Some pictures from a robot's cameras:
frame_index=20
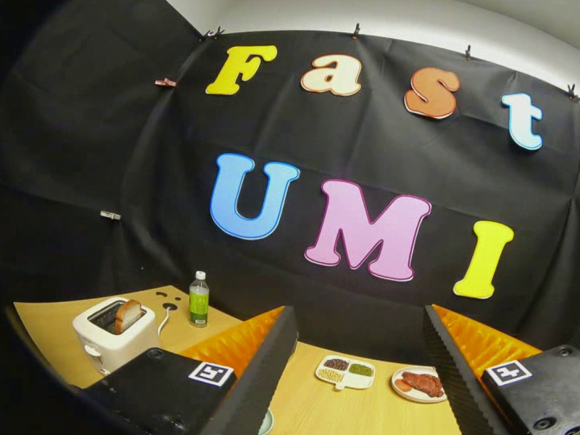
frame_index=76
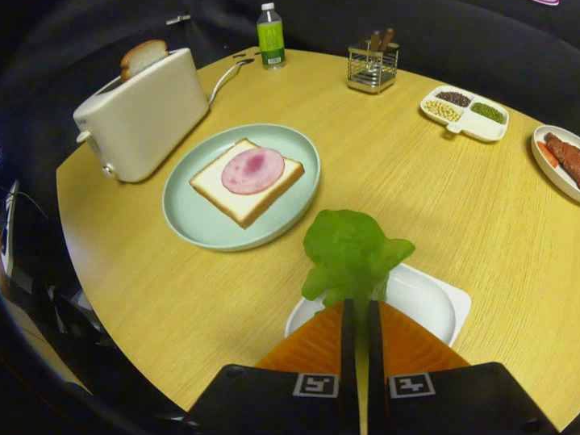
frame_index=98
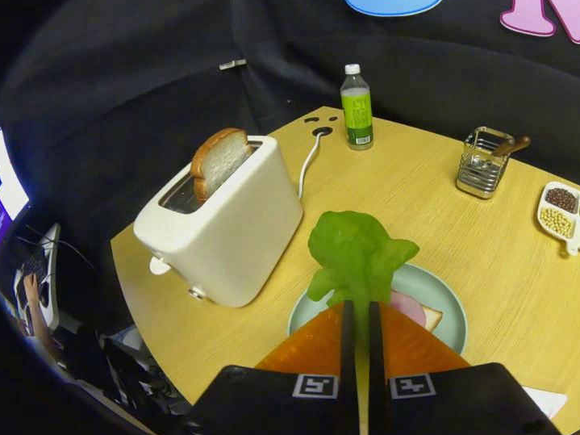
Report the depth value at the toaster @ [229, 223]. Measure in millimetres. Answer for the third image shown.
roughly 292 mm
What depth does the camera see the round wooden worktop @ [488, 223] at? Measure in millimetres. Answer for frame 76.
roughly 237 mm
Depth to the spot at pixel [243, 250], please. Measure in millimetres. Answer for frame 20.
roughly 911 mm
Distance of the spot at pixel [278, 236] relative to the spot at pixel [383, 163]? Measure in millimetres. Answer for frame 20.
roughly 434 mm
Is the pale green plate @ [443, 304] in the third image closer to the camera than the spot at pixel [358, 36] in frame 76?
yes
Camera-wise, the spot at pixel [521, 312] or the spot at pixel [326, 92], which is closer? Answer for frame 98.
the spot at pixel [521, 312]
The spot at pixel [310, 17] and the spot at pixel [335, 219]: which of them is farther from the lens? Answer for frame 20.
the spot at pixel [310, 17]
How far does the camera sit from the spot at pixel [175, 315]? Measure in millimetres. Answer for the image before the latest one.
roughly 255 mm
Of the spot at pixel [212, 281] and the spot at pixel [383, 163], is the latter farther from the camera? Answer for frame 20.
no
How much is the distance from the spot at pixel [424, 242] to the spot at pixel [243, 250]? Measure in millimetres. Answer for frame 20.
roughly 600 mm
